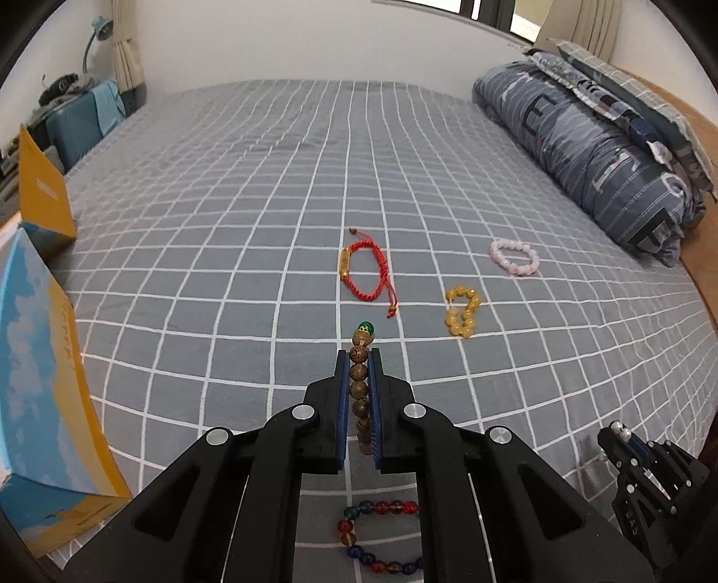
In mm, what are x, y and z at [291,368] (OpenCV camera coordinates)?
(-47, 53, 189)

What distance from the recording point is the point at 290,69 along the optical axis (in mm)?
765

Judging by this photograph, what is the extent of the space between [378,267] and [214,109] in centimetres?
81.9

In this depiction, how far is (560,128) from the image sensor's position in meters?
0.483

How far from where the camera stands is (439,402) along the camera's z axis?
18.4 cm

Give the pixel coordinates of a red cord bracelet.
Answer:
(365, 269)

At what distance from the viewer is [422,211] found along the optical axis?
352mm

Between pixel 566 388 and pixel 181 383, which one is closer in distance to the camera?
pixel 181 383

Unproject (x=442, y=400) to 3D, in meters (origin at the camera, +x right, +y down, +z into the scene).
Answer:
(0.062, 0.077, 0.185)

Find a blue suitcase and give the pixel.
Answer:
[74, 128]

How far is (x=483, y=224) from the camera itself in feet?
1.160

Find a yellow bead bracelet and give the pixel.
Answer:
(464,315)

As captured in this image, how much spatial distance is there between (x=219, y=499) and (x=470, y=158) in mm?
702

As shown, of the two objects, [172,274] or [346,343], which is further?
[172,274]

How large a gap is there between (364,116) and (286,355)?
0.714 meters

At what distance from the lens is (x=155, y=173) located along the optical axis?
0.398 metres

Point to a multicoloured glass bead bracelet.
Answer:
[381,538]

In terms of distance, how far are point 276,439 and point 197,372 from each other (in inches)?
5.95

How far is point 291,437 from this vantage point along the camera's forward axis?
6.4 centimetres

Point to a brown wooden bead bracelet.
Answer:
[359, 386]

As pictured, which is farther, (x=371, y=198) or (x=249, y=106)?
(x=249, y=106)

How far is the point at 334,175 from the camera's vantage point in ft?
1.323

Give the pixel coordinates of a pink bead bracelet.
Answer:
(514,257)
